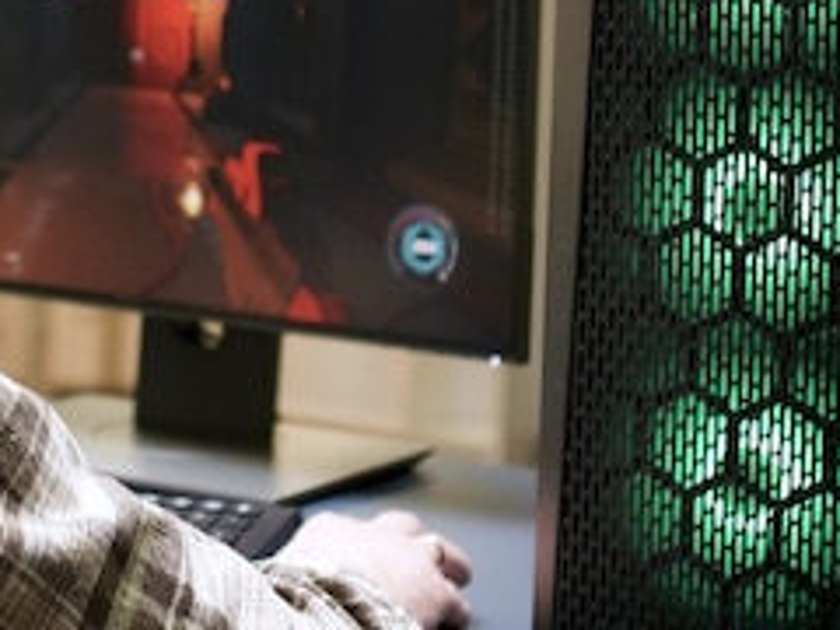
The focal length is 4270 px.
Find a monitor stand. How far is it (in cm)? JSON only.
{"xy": [225, 425], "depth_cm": 281.5}
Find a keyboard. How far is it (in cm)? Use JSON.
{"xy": [232, 519], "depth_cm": 250.9}
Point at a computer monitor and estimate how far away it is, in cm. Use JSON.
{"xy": [190, 89], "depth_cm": 278.5}
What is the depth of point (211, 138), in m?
2.783
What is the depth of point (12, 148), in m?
2.857
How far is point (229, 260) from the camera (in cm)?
277.3
